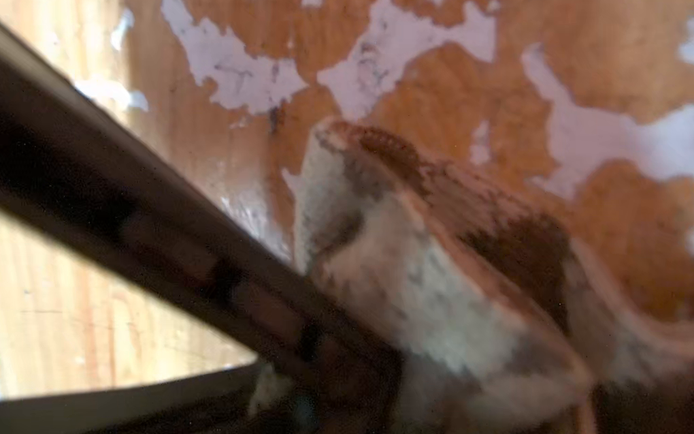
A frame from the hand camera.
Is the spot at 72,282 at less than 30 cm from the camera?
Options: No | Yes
Yes
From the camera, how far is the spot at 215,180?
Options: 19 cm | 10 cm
10 cm
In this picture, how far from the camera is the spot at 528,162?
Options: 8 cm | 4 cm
8 cm
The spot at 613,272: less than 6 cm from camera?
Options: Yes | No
No
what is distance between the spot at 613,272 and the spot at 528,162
2 cm
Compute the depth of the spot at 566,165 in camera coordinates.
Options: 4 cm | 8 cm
8 cm
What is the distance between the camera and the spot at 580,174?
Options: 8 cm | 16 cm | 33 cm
8 cm
